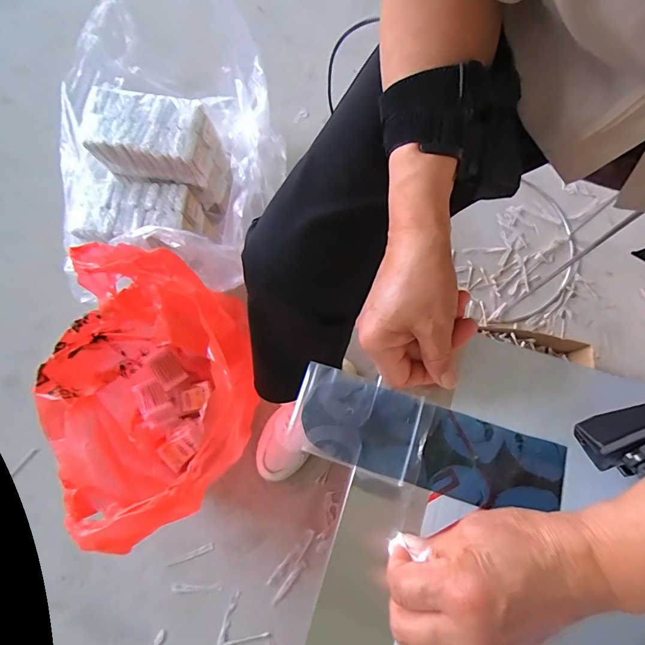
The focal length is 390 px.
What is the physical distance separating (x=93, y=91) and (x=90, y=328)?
1.386 feet

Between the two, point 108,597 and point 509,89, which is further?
point 108,597

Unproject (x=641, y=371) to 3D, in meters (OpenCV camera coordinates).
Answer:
(0.609, 0.093, 0.742)

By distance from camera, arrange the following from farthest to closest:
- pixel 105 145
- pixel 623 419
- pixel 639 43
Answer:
pixel 105 145, pixel 623 419, pixel 639 43

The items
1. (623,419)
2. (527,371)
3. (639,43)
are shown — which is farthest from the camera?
(527,371)

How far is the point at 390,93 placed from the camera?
0.869 feet

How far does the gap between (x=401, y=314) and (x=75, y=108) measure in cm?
72.2

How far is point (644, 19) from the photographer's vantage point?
7.33 inches

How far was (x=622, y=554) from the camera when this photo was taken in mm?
201

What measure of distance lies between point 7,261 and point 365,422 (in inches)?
39.12

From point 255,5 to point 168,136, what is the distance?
62.6 centimetres

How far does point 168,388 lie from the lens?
2.411 ft

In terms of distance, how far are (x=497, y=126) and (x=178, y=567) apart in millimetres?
802

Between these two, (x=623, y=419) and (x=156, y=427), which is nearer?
(x=623, y=419)

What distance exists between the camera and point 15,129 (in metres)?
0.97

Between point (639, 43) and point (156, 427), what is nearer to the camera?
point (639, 43)

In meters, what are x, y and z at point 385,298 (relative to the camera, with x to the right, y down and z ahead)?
(0.043, -0.016, 0.264)

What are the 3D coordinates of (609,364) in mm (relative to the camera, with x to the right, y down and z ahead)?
(560, 81, 756)

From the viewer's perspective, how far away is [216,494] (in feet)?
2.34

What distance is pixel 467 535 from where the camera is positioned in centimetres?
23.1

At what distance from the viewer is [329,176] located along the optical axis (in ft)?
1.01

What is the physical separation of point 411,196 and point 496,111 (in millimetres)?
88

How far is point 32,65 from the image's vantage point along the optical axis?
1087 millimetres
